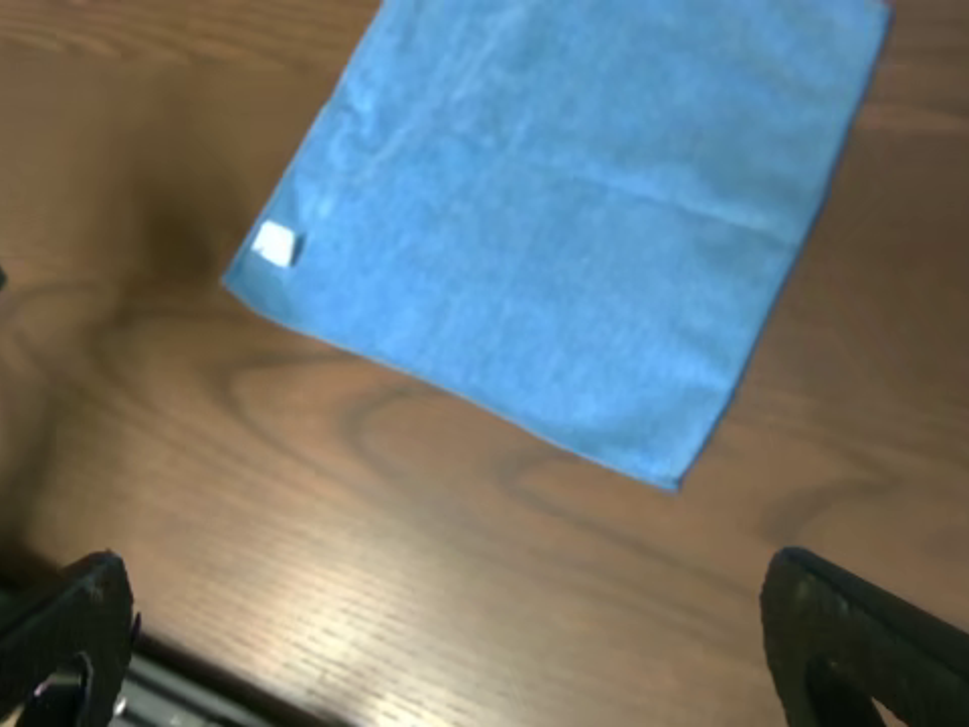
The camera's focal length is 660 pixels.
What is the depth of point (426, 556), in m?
0.359
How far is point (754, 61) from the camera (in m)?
0.365
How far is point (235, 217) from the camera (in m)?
0.442
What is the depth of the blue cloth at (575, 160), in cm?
41.1
